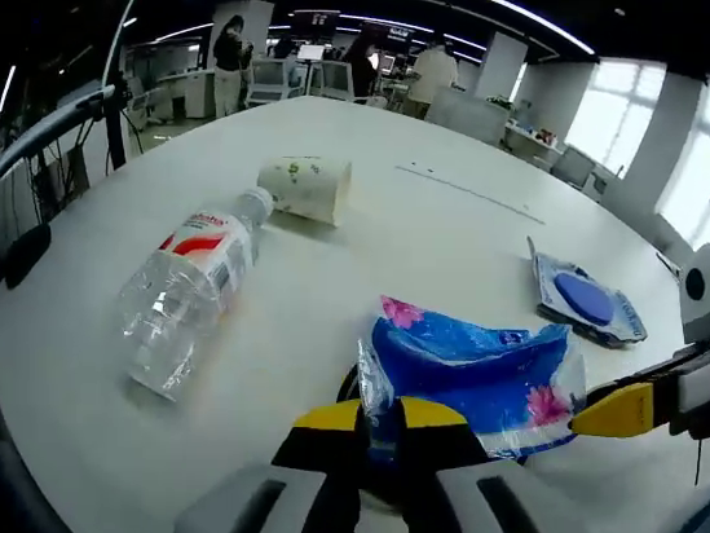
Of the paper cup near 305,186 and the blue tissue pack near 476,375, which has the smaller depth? the blue tissue pack
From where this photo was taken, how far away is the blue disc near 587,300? 23.8 centimetres
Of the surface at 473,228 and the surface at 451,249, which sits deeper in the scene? the surface at 473,228
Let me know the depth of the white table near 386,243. 26.3 centimetres
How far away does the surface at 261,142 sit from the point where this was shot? 42.8 centimetres
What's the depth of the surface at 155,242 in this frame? 21.1 centimetres
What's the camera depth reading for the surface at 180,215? 24.7 centimetres
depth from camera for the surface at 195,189 28.8 centimetres
